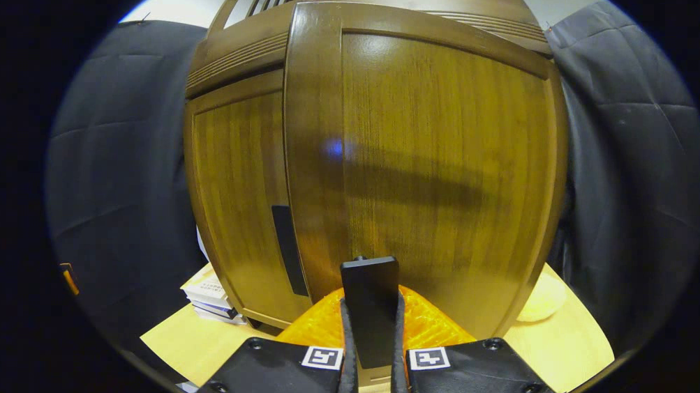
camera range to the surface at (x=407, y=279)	14.2 cm
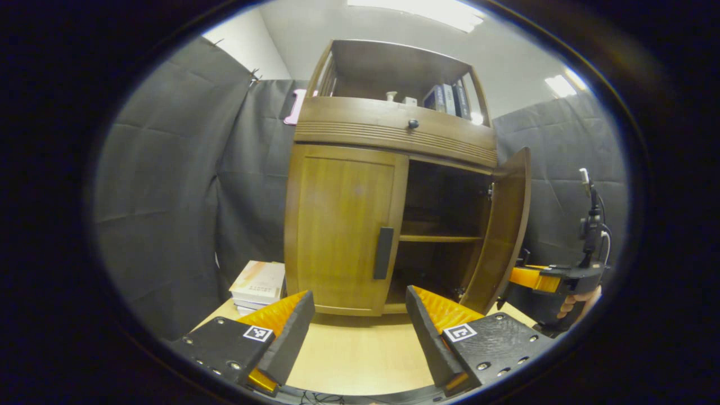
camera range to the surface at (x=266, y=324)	7.1 cm
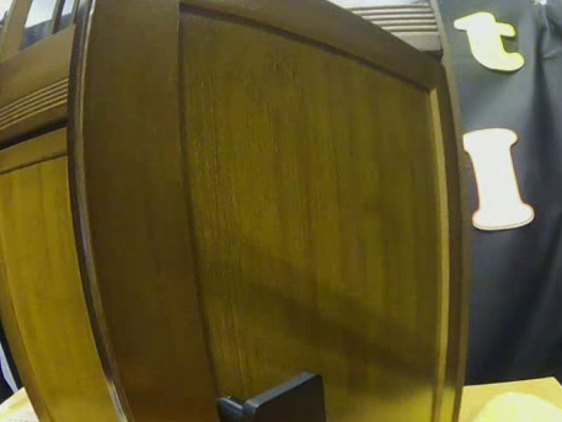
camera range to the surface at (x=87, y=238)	11.5 cm
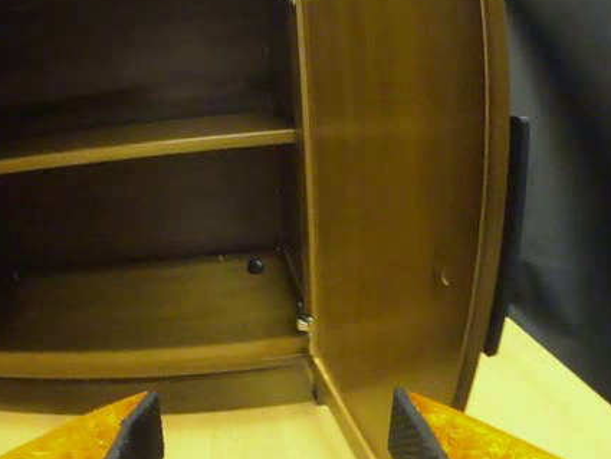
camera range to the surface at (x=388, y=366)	26.3 cm
